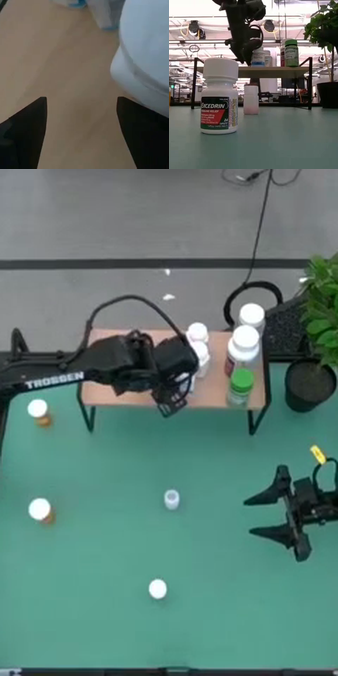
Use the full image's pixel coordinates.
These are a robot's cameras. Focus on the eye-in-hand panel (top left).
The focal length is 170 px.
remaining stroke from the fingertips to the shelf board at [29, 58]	5 cm
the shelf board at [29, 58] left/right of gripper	left
